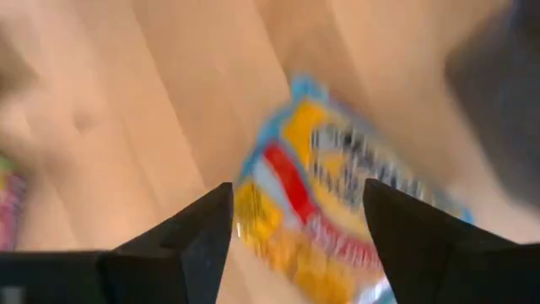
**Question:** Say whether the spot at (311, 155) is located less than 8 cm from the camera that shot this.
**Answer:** No

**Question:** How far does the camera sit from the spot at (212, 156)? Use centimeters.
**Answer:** The camera is 21.4 cm from the spot at (212, 156).

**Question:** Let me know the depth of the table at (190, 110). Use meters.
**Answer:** The camera is 0.215 m from the table at (190, 110).

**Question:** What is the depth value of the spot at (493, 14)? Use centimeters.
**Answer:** About 17.2 cm.

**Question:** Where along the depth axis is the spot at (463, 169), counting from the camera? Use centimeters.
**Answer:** The spot at (463, 169) sits about 18.0 cm away.

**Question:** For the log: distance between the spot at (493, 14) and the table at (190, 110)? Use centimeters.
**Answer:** About 21.4 cm, straight-line.

